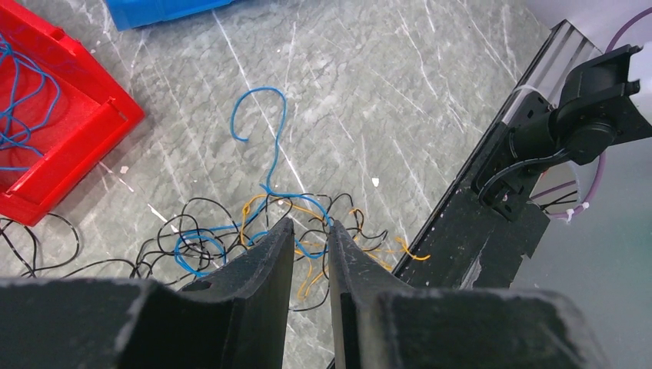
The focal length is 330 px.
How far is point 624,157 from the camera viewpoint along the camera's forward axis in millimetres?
498

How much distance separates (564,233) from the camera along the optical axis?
421 millimetres

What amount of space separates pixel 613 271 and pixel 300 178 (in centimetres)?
43.1

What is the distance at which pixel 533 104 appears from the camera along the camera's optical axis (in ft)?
1.506

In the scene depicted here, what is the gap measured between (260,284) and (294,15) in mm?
384

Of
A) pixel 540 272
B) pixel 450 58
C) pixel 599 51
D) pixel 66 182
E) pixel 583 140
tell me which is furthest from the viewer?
pixel 599 51

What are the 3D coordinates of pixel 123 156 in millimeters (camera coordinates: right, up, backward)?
(-180, 27, -295)

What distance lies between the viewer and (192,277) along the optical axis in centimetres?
28.6

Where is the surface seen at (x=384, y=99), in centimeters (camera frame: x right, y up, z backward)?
(7.1, 10.4, -39.6)

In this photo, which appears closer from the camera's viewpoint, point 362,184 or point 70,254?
point 70,254

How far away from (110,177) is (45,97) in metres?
0.089

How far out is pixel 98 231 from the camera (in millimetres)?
274

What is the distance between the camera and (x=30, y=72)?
28.6 cm

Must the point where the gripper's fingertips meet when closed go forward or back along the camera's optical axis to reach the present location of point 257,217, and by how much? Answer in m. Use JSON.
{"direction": "forward", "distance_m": 0.167}

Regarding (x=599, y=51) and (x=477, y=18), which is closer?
(x=477, y=18)

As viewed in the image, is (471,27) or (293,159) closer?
(293,159)

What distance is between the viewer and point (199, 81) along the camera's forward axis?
334 millimetres

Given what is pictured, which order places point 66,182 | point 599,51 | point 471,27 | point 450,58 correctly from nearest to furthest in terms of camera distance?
point 66,182 → point 450,58 → point 471,27 → point 599,51

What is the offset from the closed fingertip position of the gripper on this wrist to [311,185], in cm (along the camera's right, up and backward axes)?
(-0.8, 1.8, -19.1)

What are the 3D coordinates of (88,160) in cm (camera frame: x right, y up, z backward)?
(-18.5, 2.1, -25.7)

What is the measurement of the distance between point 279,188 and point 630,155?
544mm

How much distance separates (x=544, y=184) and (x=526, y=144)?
77 mm

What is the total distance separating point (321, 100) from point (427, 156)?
0.141m

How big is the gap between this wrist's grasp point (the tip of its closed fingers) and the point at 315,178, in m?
0.196

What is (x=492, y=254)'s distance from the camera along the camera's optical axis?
37.7 cm

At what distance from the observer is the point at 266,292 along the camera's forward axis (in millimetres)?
83

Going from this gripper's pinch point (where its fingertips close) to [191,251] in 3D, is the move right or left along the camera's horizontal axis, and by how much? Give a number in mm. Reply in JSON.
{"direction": "left", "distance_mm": 111}
